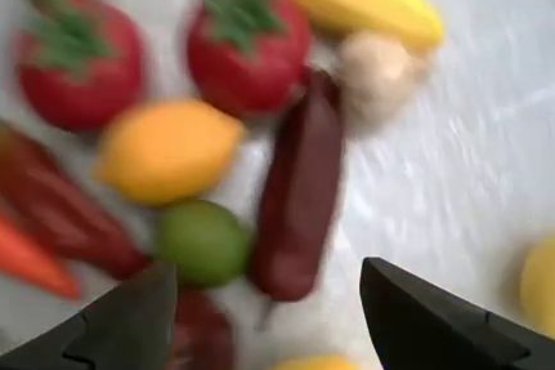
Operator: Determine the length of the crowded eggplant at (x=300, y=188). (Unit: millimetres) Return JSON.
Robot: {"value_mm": 124}
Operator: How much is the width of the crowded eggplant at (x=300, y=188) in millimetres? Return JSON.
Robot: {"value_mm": 39}
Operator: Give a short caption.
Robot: Gripper above colorful produce
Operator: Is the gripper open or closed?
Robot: Open
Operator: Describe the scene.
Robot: Black gripper jaws reach in from the bottom over a pale surface scattered with fruit and vegetable shapes. Two red tomato-like items with green tops, a yellow-orange lemon shape, a green round item and long dark red pieces are grouped on the left and in the middle. The right side is mostly empty, apart from a yellow item at the edge.
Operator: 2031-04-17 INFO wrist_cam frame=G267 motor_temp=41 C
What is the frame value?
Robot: G267
